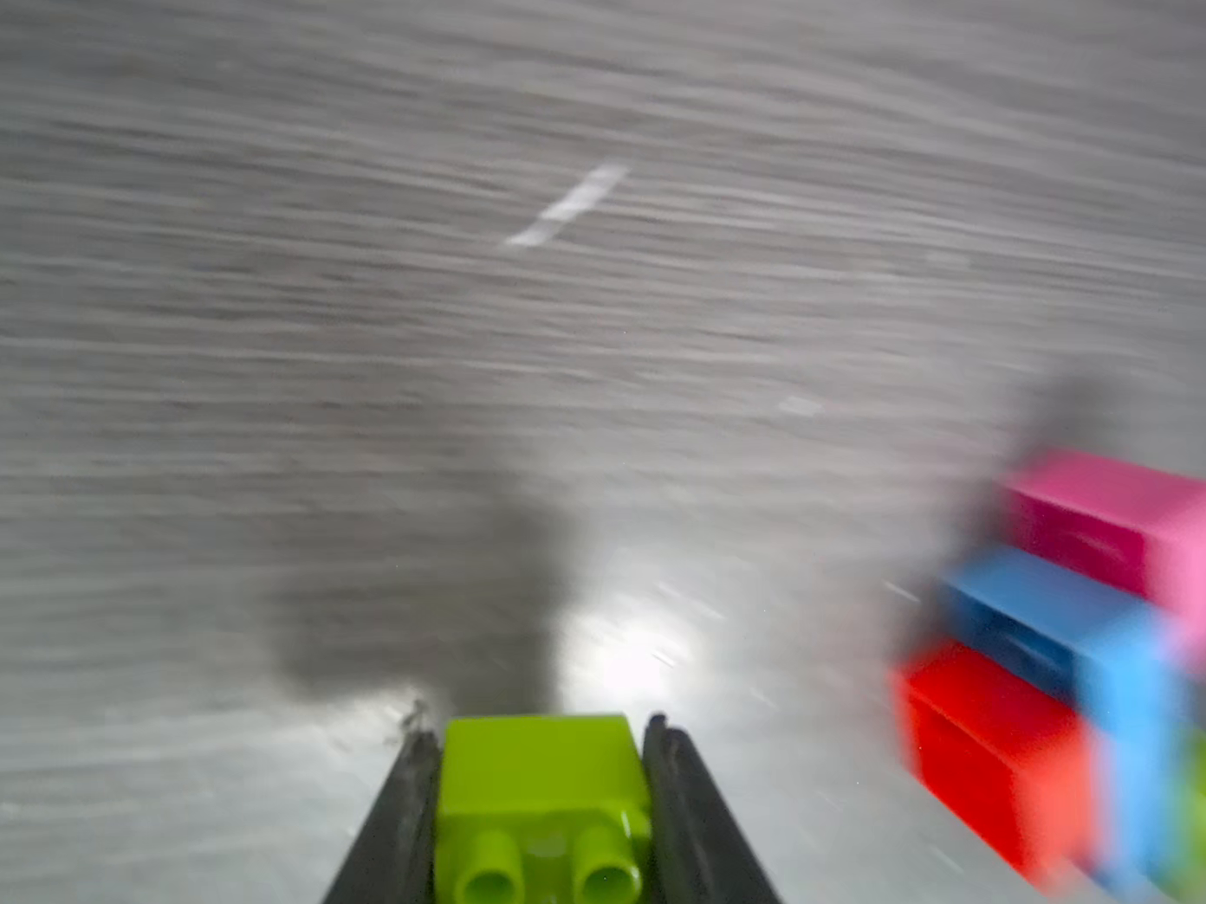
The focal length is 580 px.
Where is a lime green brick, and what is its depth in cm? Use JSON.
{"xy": [541, 824], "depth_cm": 7.6}
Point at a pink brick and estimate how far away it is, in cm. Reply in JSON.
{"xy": [1164, 536], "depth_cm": 11.3}
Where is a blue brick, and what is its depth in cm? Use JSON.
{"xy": [1078, 637], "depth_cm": 11.6}
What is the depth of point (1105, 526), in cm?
12.2
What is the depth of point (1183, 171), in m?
0.13
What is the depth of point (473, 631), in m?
0.11
